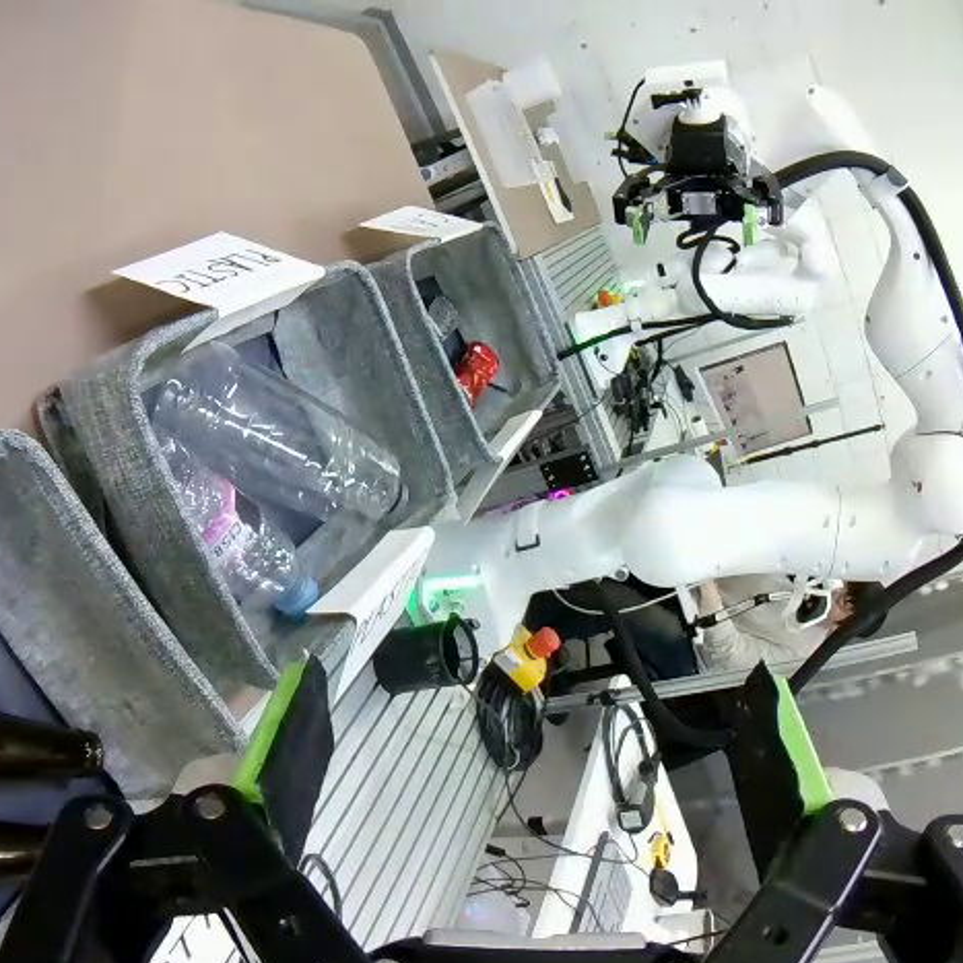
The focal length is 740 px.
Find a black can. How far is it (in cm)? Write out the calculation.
Location: (423, 658)
Edge pixels: (374, 666), (475, 646)
Size in the image = sqrt((475 - 374)**2 + (666 - 646)**2) = 103 px
Physical size ~ 12.7 cm
Depth = focal length * physical size / size in the image = 740 * 12.7 / 103 = 91.2 cm
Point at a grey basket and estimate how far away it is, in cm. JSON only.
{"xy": [479, 273], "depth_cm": 87.8}
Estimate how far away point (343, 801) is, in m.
0.727
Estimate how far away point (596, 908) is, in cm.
99.4
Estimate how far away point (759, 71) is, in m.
2.451
